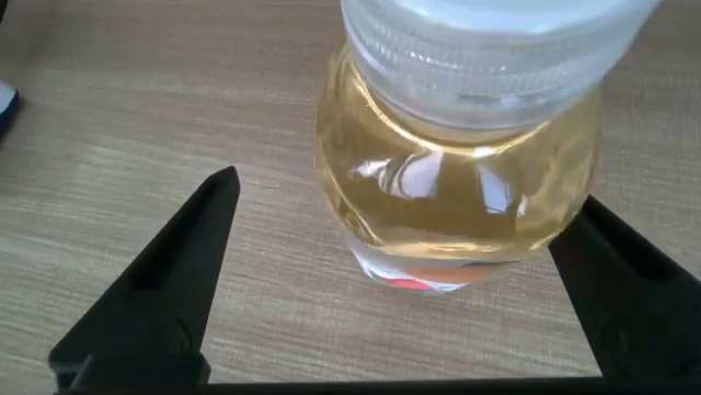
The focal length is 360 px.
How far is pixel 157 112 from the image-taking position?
10.40 inches

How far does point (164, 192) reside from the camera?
0.784 ft

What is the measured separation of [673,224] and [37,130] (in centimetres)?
43.1

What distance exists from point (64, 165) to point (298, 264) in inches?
7.51

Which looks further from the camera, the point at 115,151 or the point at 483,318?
the point at 115,151

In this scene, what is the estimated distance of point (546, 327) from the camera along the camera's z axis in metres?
0.189

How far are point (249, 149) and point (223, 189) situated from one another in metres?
0.141

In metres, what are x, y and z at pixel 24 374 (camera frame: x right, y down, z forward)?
(-0.188, 0.104, 0.205)

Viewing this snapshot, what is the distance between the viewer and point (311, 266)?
8.35 inches

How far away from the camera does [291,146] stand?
243 mm

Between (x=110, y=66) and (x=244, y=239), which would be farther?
(x=110, y=66)

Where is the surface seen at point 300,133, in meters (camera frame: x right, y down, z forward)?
(-0.034, -0.042, 0.246)

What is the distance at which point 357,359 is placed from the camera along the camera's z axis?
7.55 inches

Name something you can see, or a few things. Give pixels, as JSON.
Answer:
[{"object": "bottle", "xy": [460, 164]}]

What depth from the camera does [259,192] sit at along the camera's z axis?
0.233 meters

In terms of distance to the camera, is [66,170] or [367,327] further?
[66,170]

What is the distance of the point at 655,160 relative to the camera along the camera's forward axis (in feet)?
0.705

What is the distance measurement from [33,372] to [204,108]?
0.191 metres
